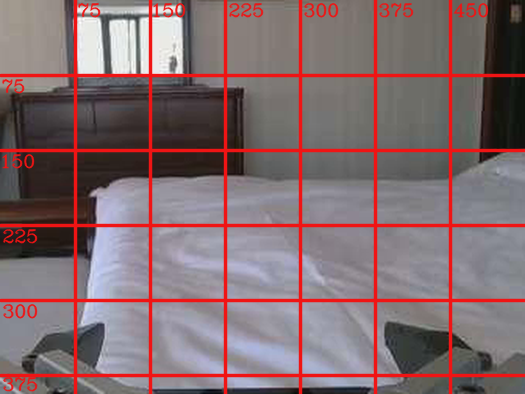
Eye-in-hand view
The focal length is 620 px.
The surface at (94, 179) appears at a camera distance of 10 ft.
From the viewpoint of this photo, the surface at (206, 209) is 4 ft away.
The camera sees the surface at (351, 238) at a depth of 3 ft.
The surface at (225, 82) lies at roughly 12 ft from the camera.
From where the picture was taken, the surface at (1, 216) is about 5 ft away.
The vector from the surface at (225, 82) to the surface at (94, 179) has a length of 3 ft.
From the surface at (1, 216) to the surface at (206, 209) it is 2 ft.
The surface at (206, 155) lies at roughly 10 ft from the camera.
